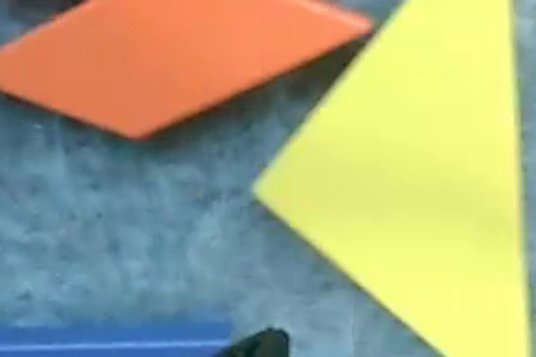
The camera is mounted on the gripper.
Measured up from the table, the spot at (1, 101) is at 0.0 cm.
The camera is 15.6 cm above the table.
